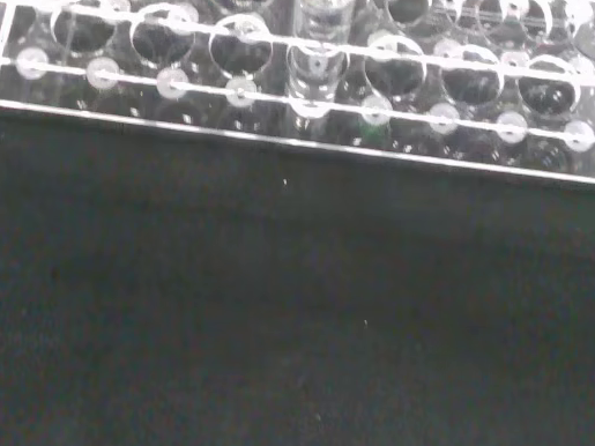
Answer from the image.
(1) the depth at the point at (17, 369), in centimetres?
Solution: About 22.1 centimetres.
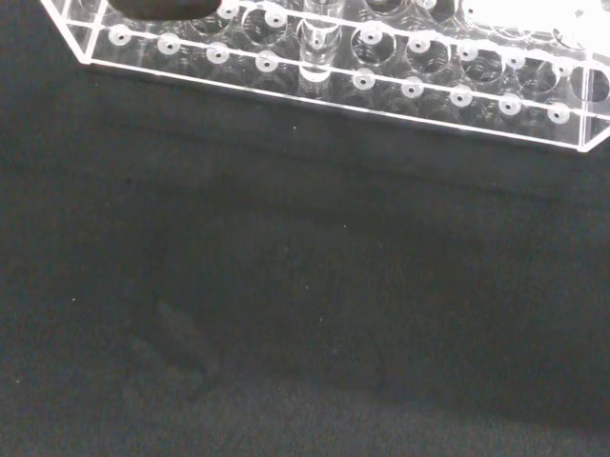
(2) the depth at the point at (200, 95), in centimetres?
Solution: About 28.2 centimetres.
